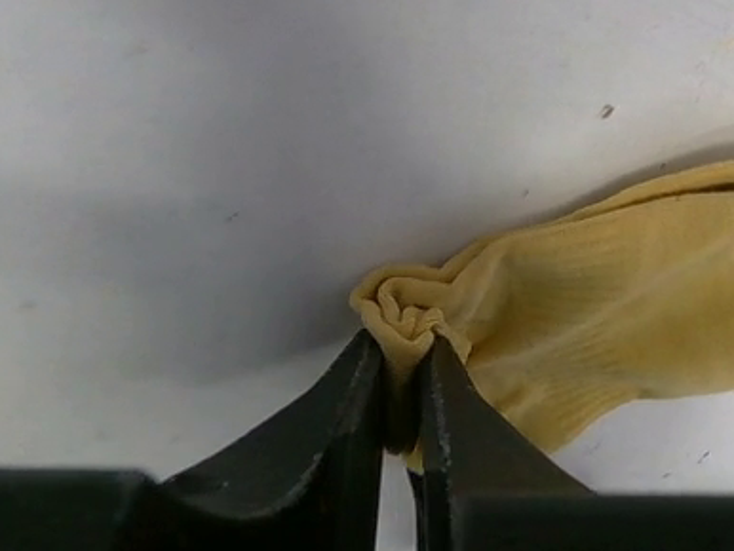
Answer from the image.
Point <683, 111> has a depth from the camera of 152 millimeters.
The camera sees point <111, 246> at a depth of 127 millimeters.
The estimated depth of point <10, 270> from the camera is 124 millimeters.
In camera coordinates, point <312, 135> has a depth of 126 millimeters.
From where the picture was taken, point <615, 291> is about 160 millimeters away.
